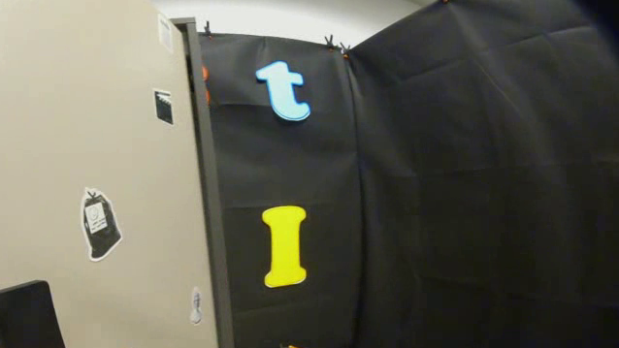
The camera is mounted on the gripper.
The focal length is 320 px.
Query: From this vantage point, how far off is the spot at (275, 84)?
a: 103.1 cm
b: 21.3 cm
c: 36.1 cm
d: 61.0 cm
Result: a
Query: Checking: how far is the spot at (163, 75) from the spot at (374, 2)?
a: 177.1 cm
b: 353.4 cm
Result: a
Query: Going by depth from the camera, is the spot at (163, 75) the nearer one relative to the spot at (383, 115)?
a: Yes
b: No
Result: a
